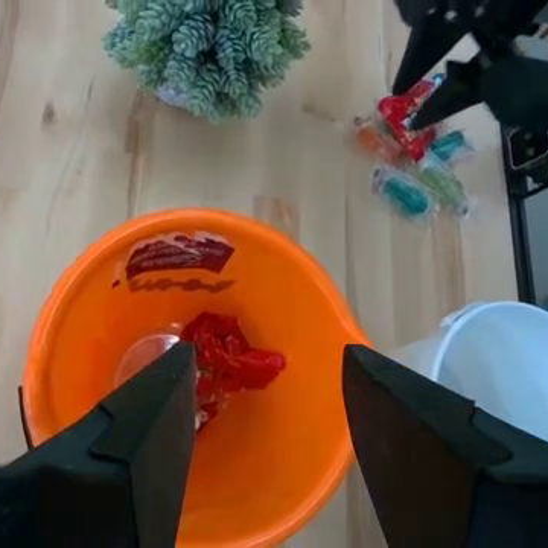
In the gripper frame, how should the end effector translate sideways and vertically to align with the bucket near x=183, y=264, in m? Left by 0.036m, then down by 0.036m
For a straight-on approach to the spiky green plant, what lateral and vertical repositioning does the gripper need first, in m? Left by 0.022m, then up by 0.086m
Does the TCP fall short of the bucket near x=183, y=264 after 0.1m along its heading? Yes
